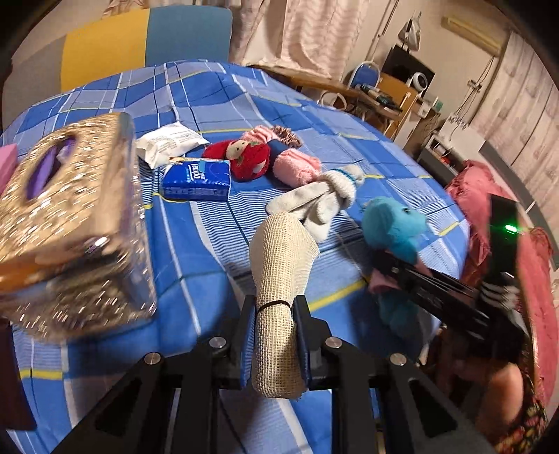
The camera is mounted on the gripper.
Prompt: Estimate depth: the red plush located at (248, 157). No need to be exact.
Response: About 9 inches.

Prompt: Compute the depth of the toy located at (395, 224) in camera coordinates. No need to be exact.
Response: About 7 inches.

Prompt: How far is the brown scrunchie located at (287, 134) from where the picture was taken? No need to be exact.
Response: About 13 inches.

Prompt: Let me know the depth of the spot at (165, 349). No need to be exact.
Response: About 5 inches.

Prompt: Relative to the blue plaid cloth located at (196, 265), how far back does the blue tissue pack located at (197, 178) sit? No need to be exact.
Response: About 2 inches.

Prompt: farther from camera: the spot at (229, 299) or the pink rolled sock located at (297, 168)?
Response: The pink rolled sock located at (297, 168).

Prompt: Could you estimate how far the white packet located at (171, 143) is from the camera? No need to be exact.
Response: About 9 inches.

